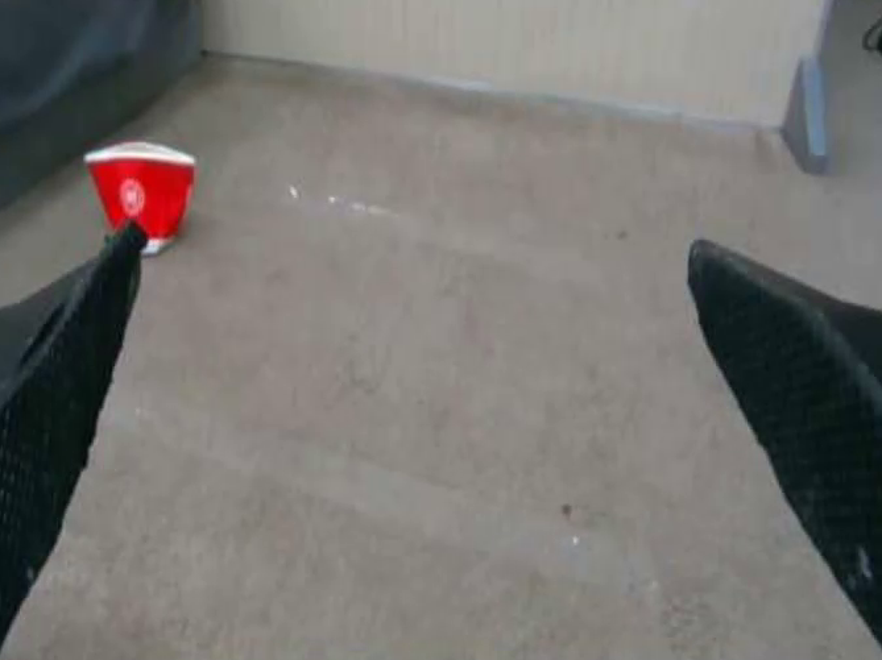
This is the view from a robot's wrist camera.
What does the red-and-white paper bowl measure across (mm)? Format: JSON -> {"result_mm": 130}
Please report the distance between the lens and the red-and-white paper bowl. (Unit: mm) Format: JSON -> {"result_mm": 871}
